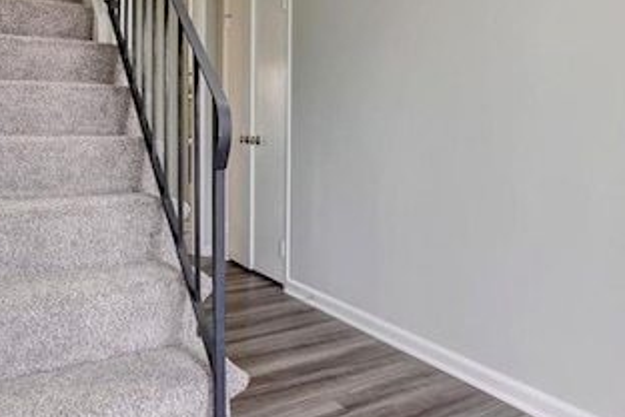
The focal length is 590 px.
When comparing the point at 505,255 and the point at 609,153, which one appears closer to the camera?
the point at 609,153

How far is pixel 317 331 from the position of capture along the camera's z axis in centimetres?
318

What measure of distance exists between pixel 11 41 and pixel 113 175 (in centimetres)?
77

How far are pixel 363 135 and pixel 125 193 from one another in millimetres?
1373

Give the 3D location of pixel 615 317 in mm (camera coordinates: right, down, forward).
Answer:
(993, 349, 1922)

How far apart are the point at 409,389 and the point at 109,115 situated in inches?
64.0

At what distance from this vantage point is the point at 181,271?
1.84 meters

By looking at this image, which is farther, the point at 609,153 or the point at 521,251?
the point at 521,251

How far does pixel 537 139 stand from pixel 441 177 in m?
0.56

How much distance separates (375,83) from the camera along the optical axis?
2971mm

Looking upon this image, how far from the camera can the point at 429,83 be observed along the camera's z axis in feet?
8.57

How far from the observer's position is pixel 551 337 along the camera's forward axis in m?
2.15

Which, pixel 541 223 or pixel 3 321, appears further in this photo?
pixel 541 223

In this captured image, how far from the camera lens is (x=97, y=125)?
2.33m

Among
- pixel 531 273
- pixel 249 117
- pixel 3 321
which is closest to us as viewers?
pixel 3 321

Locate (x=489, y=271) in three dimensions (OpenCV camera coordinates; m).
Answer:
(0.72, 0.24, 2.39)

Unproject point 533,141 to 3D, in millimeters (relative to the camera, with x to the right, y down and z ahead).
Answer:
(823, -253, 2122)

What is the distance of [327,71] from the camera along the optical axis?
3343 mm

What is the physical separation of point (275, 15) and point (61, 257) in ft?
8.12

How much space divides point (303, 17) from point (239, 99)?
1059 millimetres

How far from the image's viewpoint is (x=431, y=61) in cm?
258

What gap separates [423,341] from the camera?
9.09 ft

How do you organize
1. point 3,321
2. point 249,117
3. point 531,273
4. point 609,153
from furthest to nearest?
point 249,117 > point 531,273 > point 609,153 > point 3,321
